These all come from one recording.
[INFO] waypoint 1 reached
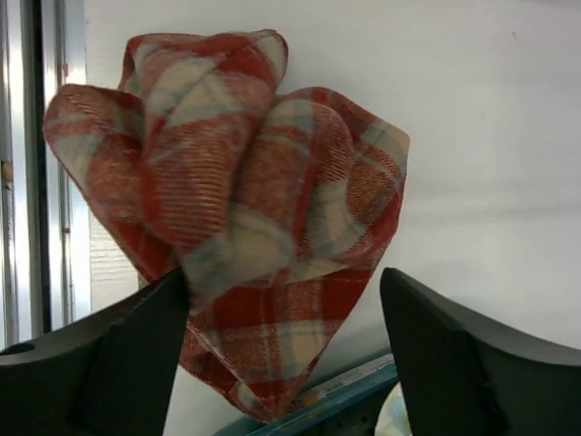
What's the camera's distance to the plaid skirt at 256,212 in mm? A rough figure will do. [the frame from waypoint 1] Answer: 154 mm
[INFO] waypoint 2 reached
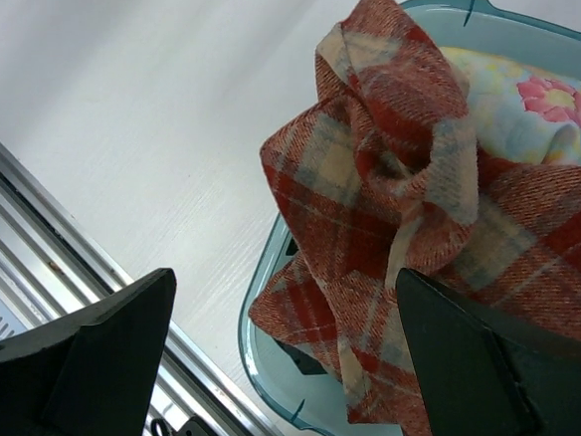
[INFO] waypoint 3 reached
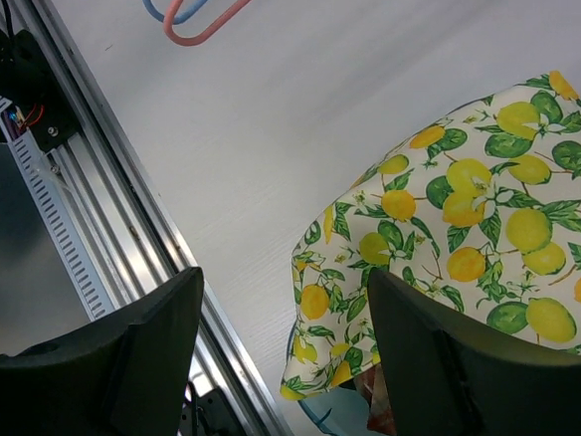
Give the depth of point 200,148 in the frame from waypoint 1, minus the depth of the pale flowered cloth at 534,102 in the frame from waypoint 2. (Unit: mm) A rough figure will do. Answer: -93 mm
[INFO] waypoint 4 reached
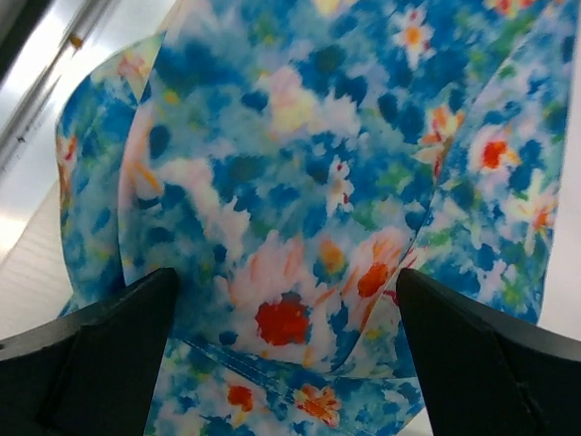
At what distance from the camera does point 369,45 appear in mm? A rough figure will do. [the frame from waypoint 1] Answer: 382 mm
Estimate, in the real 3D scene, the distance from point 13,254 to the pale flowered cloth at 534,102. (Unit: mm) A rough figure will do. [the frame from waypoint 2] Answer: 532 mm
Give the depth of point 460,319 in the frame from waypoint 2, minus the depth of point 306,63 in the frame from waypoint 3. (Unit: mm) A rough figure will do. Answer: -409 mm
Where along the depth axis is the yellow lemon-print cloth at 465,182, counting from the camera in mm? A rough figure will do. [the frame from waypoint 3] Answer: 224 mm
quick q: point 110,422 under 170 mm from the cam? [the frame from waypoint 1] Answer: yes
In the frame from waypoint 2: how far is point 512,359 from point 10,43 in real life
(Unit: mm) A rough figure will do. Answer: 602 mm
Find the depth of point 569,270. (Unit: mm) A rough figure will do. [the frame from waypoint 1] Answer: 465 mm
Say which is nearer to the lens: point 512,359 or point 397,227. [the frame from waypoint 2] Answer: point 512,359
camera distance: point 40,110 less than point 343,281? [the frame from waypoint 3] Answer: no
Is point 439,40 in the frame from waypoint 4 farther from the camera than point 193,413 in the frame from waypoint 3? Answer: no
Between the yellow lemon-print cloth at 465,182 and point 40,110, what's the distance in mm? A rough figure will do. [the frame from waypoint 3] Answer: 603 mm
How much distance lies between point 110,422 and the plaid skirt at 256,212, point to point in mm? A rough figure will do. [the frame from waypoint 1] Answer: 89 mm
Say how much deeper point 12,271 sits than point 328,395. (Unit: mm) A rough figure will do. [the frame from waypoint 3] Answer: 176 mm
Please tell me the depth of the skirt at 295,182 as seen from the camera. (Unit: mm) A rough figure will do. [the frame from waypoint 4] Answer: 141 mm
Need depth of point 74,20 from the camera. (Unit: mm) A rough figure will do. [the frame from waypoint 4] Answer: 140 mm
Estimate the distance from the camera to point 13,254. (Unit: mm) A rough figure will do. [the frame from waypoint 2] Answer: 450 mm
